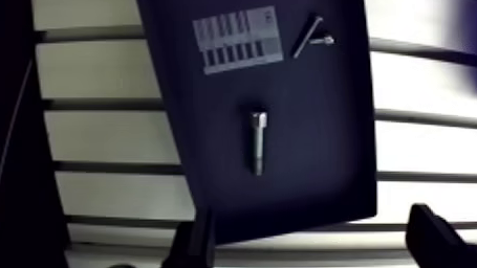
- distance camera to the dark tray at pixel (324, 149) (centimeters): 27.9
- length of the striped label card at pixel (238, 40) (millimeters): 51
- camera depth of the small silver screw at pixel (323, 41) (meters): 0.235
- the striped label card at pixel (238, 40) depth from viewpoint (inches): 9.4
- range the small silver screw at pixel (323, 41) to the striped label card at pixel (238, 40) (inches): 2.1
